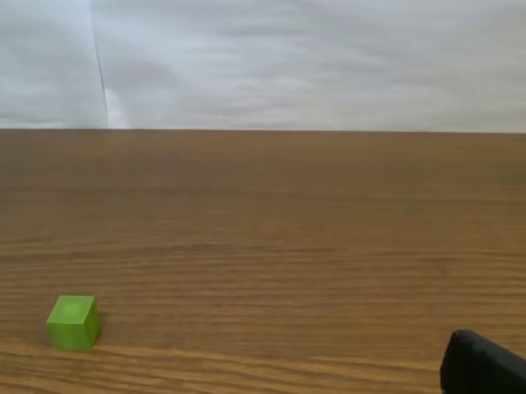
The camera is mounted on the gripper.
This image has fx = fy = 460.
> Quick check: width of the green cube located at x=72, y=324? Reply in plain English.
The estimated width of the green cube located at x=72, y=324 is 3.6 cm.
